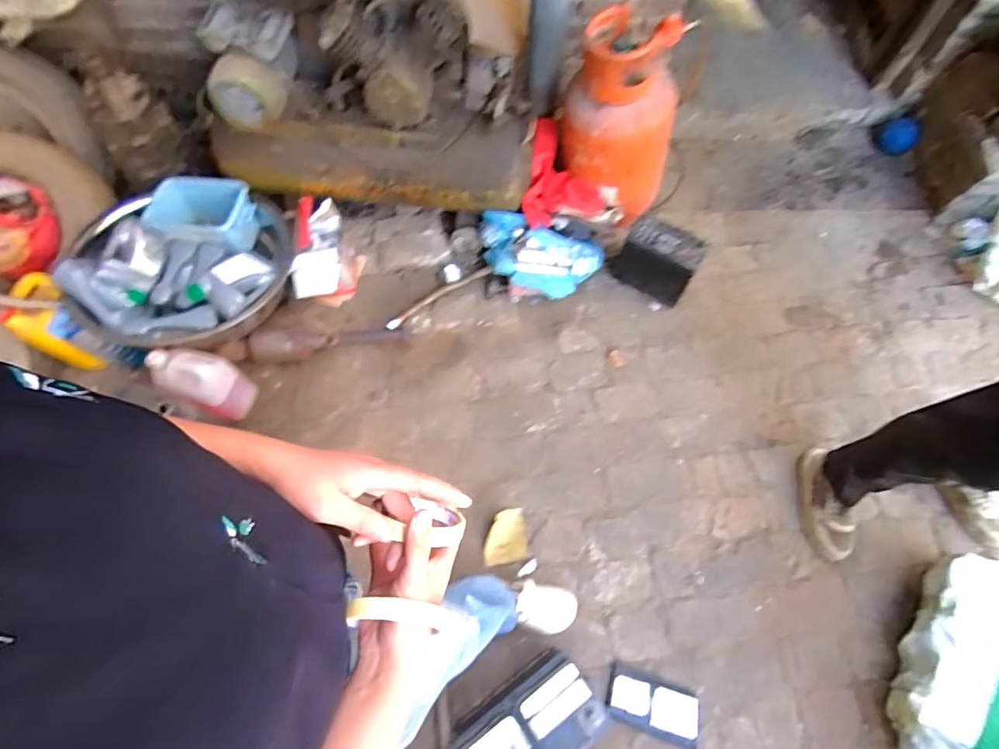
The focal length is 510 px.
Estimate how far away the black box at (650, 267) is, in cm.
160.3
